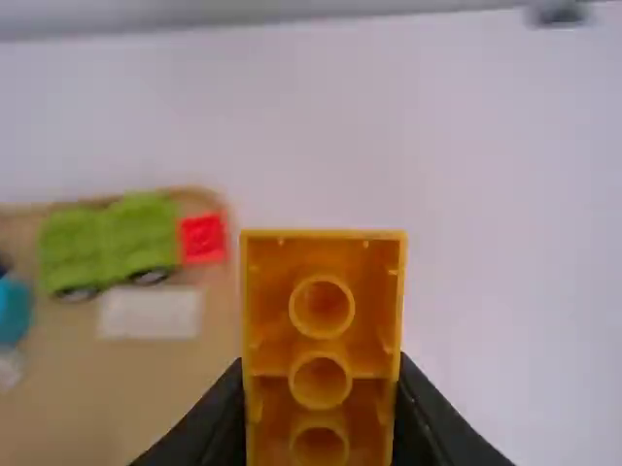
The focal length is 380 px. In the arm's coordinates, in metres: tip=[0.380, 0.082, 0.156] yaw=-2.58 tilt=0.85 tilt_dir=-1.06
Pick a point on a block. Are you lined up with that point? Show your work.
Block: at (325, 290)
Going straight down, the gripper lands at: (321, 374)
Error right in the image ≈ 0.000 m
Error up in the image ≈ 0.017 m
Image right, in the arm's axes = (cos(yaw), sin(yaw)) = (cos(-2.58), sin(-2.58)) = (-0.846, -0.533)
Image up, in the arm's axes = (-sin(yaw), cos(yaw)) = (0.533, -0.846)
Move = error right · image right + error up · image up = 0.000 · (-0.846, -0.533) + 0.017 · (0.533, -0.846) = (0.009, -0.014) m
New position = tip + move = (0.380, 0.082) + (0.009, -0.014) = (0.389, 0.068) m
Length of the move = √(0.009² + (-0.014)²) = 0.017 m
Lined up (within 0.02 m)? 0.017 < 0.02, so yes
